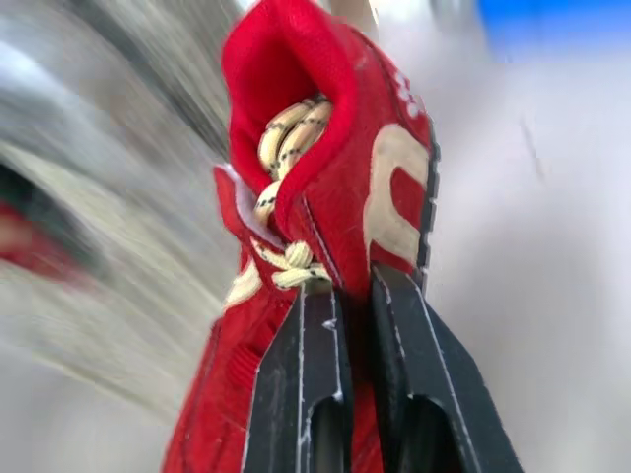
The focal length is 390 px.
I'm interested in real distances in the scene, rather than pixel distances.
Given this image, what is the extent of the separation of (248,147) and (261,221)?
0.077ft

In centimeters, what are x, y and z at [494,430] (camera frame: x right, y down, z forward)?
(2.6, 2.8, 5.6)

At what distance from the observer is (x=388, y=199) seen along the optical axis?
0.10m

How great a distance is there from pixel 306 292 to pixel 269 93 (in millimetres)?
53

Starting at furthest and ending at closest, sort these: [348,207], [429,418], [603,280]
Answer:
1. [603,280]
2. [348,207]
3. [429,418]

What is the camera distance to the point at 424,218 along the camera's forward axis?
0.12 m

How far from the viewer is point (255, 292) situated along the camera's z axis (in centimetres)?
11.2

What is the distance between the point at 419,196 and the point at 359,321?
4.7 cm

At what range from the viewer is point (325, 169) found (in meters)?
0.08

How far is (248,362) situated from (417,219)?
0.06 metres

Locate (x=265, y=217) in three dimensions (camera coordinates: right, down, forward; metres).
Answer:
(-0.012, -0.005, 0.093)

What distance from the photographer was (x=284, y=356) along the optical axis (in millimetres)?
66

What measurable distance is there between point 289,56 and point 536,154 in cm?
17.9

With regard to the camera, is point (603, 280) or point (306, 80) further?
point (603, 280)

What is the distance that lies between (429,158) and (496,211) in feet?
0.34

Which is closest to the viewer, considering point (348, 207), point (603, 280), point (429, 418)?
point (429, 418)

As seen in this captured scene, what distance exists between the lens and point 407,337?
0.07m

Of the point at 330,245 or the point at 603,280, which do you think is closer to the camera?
the point at 330,245

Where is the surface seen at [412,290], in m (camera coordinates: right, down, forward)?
(0.020, 0.010, 0.077)

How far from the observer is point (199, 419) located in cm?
10.5

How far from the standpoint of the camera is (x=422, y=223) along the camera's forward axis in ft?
0.37

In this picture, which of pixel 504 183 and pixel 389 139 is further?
pixel 504 183

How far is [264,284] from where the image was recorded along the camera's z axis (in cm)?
10.7
